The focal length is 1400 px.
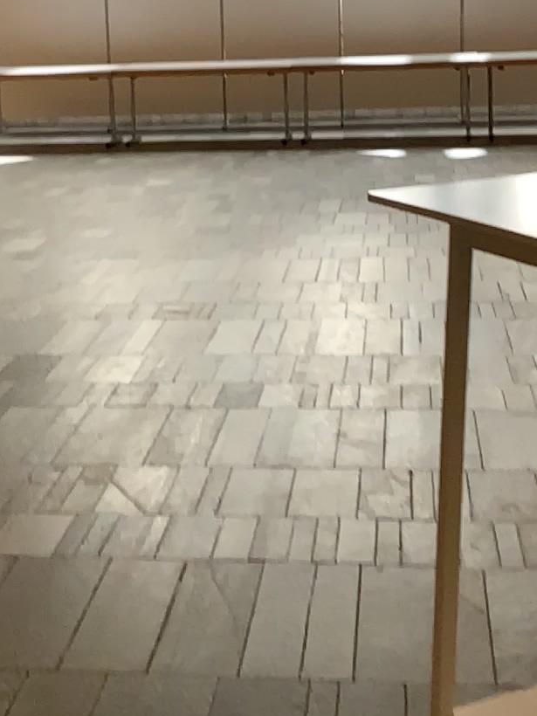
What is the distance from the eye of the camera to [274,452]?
4577 mm

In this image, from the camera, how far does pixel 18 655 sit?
10.8 ft

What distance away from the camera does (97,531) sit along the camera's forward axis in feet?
13.1

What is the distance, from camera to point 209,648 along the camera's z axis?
331cm

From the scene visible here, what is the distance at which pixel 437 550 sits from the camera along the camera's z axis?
2.30m

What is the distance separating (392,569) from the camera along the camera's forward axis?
146 inches
